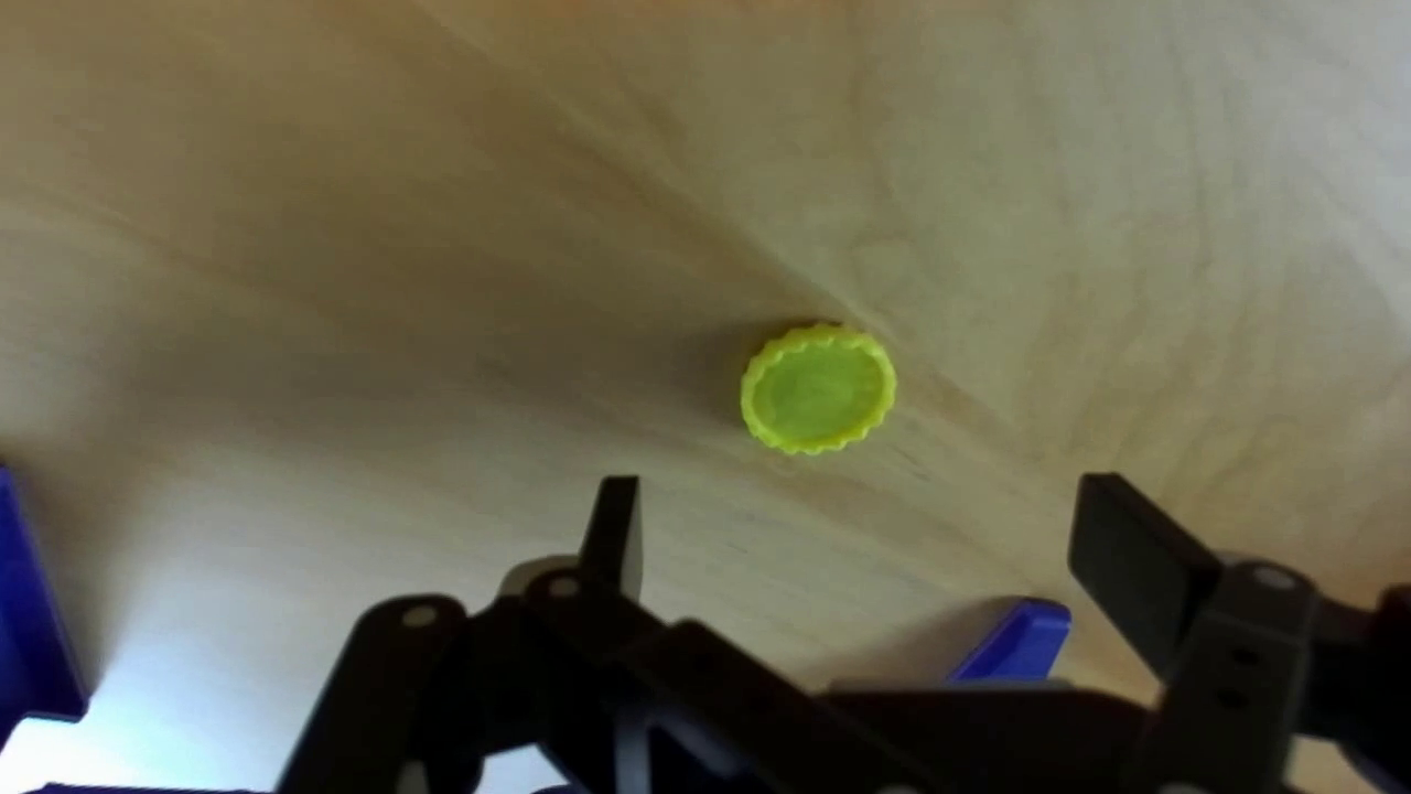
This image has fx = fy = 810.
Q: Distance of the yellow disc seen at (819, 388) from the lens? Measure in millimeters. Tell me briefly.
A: Roughly 166 millimetres from the viewpoint.
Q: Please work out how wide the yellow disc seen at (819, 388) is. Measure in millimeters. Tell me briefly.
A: Something like 32 millimetres.
